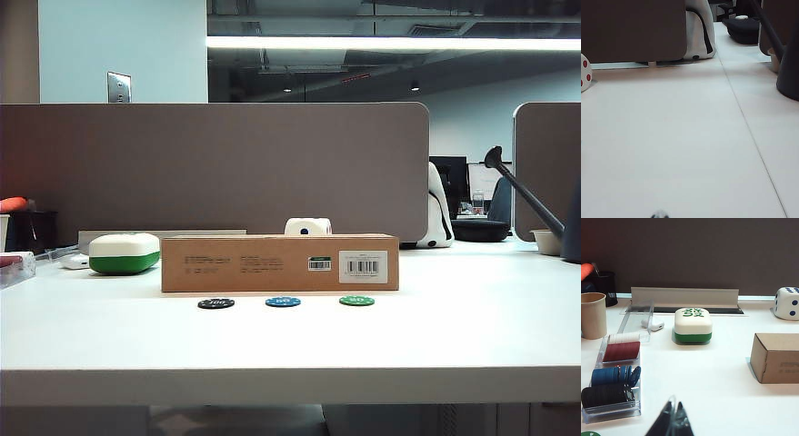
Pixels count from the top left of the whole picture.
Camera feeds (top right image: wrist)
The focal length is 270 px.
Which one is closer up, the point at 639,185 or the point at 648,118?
the point at 639,185

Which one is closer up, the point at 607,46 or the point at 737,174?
the point at 737,174

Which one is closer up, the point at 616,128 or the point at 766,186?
the point at 766,186

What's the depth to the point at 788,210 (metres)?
0.299 meters

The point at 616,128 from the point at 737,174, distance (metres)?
0.230 meters

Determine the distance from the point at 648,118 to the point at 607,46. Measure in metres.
0.330 meters

